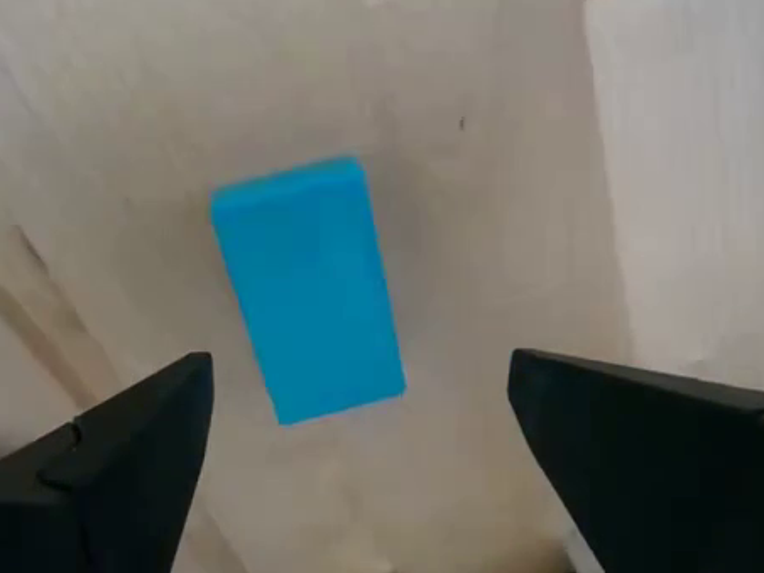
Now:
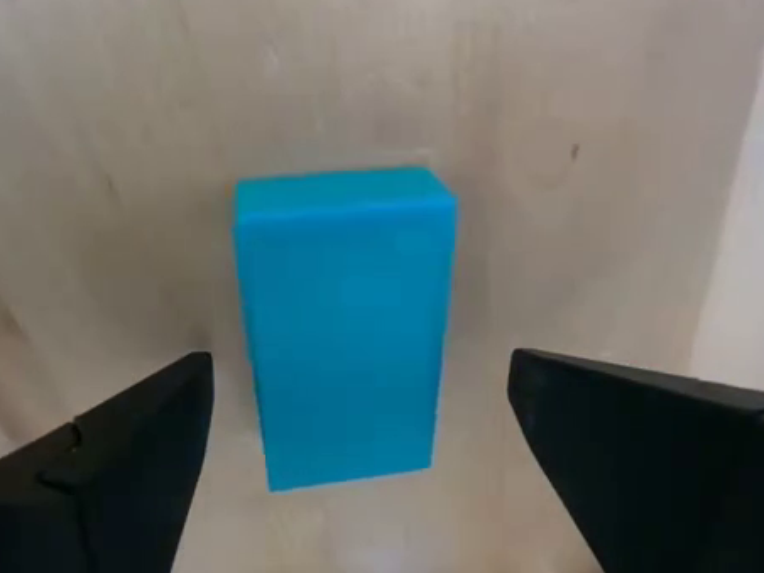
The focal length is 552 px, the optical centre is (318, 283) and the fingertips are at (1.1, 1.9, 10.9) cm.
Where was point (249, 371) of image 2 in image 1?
[247, 337]
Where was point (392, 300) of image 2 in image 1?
[334, 253]
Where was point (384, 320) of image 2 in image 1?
[332, 270]
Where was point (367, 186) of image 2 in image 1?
[305, 174]
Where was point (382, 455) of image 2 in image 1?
[362, 383]
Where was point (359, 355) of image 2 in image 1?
[321, 301]
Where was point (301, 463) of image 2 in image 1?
[302, 400]
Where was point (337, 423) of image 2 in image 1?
[319, 360]
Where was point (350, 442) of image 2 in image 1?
[334, 375]
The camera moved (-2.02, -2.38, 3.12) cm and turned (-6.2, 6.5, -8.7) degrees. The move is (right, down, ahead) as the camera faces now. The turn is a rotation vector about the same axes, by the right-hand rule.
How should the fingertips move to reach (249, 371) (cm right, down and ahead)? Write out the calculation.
Same point in image 1: (247, 337)
Lens distortion: small
Corrected for the turn = (247, 337) rotated by (6.2, -6.5, 8.7) degrees = (180, 261)
Parallax in y = 261 - 371 = -110 px
Pixels from centre = 261 - 283 = -22 px
Depth = (focal length × move down - pixels from centre × move ahead) / parallax = (552 × (-2.38) - (-22) × 3.12) / (-110) = (-1313.76 - (-68.64)) / (-110) = -1245.12 / (-110) = 11.3 cm
Right of the camera = (x - centre x) × depth / focal length = (249 - 318) × 11.3 / 552 = -1.4 cm
Down from the camera = (y - centre y) × depth / focal length = (371 - 283) × 11.3 / 552 = 1.8 cm
Offset = (right, down, depth) - fingertips = (-1.4, 1.8, 11.3) - (1.1, 1.9, 10.9) = (-2.5, -0.1, 0.4) cm
Between the fingers? maybe
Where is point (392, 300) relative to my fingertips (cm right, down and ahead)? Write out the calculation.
Same point in image 1: (334, 253)
Lens distortion: small
Corrected for the turn = (334, 253) rotated by (6.2, -6.5, 8.7) degrees = (280, 191)
Parallax in x = 280 - 392 = -112 px
Pixels from centre = 280 - 318 = -38 px
Depth = (focal length × move right - pixels from centre × move ahead) / parallax = (552 × (-2.02) - (-38) × 3.12) / (-112) = (-1115.04 - (-118.56)) / (-112) = -996.48 / (-112) = 8.9 cm
Right of the camera = (x - centre x) × depth / focal length = (392 - 318) × 8.9 / 552 = 1.2 cm
Down from the camera = (y - centre y) × depth / focal length = (300 - 283) × 8.9 / 552 = 0.3 cm
Offset = (right, down, depth) - fingertips = (1.2, 0.3, 8.9) - (1.1, 1.9, 10.9) = (0.1, -1.6, -2.0) cm
Between the fingers? no
